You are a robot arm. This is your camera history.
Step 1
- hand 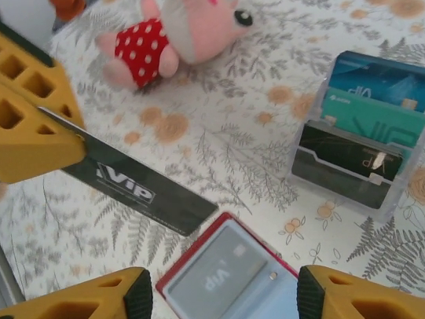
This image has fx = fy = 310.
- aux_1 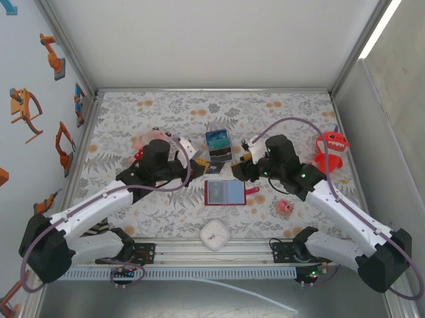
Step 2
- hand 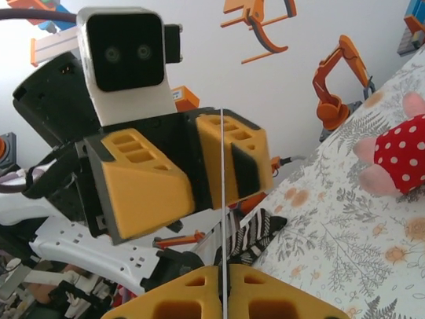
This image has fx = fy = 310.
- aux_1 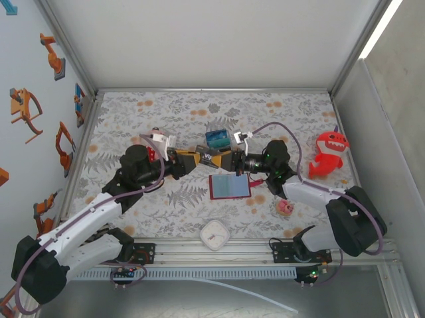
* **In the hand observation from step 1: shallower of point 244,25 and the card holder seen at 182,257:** the card holder seen at 182,257
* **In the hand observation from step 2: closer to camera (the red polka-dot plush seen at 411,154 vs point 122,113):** point 122,113
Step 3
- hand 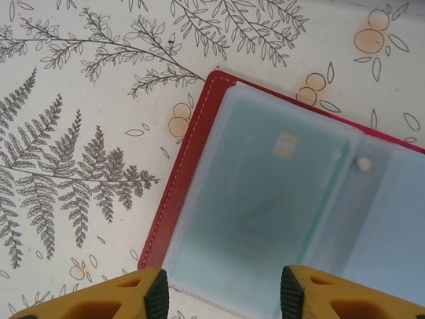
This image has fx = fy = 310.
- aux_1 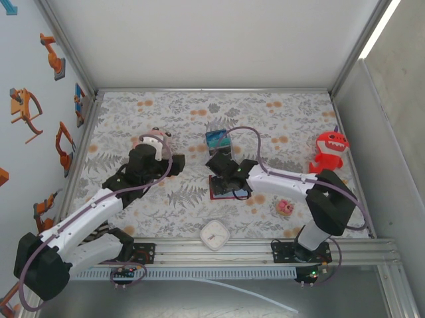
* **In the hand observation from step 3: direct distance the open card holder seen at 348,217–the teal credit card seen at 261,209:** 4 cm
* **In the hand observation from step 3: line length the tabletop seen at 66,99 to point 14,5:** 5 cm
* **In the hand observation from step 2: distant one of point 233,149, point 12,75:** point 12,75
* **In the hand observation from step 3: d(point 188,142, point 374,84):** 9 cm
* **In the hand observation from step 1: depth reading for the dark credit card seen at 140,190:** 15 cm
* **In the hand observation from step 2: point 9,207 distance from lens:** 39 cm
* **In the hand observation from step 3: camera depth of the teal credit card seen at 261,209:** 14 cm
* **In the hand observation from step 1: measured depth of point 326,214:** 30 cm
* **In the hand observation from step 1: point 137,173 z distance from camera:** 14 cm
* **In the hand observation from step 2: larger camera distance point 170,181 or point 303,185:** point 303,185
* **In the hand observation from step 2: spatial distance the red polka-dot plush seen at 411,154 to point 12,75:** 73 cm
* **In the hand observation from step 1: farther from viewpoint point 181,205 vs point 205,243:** point 205,243
